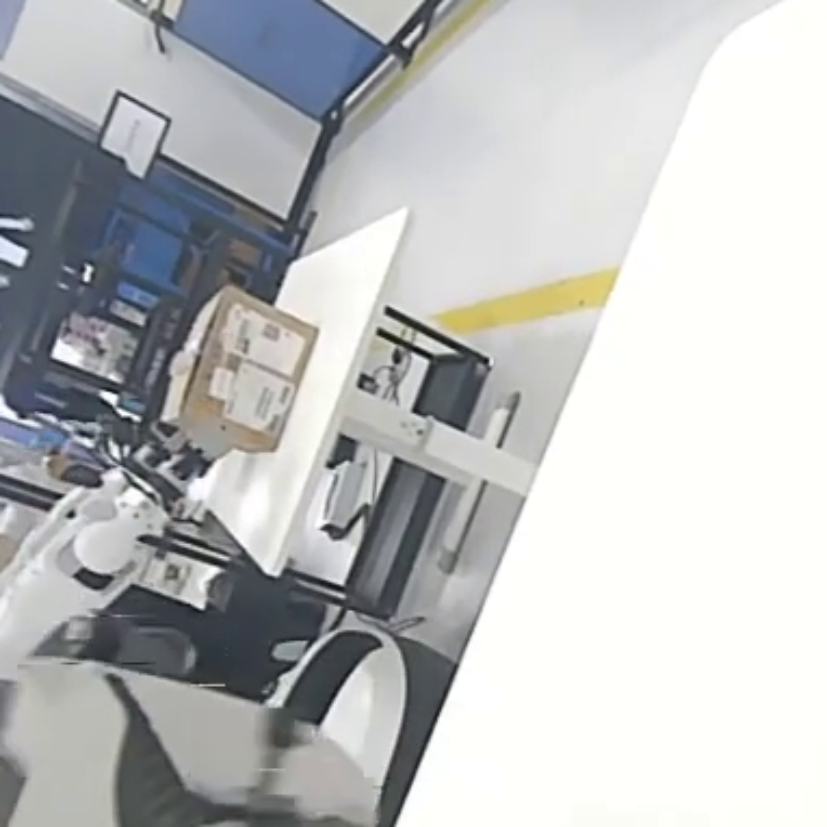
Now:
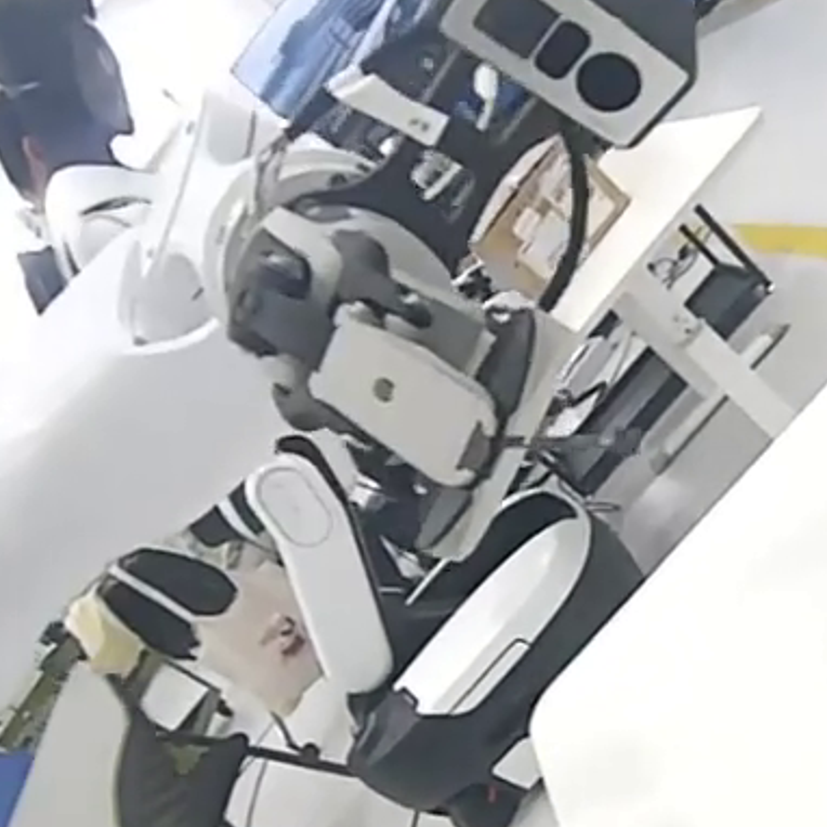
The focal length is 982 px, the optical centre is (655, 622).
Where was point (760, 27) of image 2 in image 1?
[389, 130]
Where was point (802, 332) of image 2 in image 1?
[531, 396]
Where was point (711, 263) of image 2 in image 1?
[426, 358]
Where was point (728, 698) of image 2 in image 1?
[556, 787]
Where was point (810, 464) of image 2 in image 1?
[554, 530]
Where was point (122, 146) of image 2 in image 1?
out of view
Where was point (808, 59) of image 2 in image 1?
[445, 146]
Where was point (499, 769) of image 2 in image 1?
out of view
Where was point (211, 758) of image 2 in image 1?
out of view
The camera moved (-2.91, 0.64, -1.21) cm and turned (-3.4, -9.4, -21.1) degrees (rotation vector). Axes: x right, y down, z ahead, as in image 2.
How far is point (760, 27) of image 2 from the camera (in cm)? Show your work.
In image 1: (389, 130)
Lens distortion: small
Without the rotation = (389, 130) rotated by (3.4, 9.4, 21.1) degrees = (753, 29)
Parallax in x = 753 - 760 = -7 px, too small to triangulate
Depth ≈ 402.3 cm
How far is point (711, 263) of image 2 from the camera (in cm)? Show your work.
In image 1: (426, 358)
Lens distortion: small
Without the rotation = (426, 358) rotated by (3.4, 9.4, 21.1) degrees = (705, 264)
Parallax in x = 705 - 711 = -6 px, too small to triangulate
Depth ≈ 263.8 cm
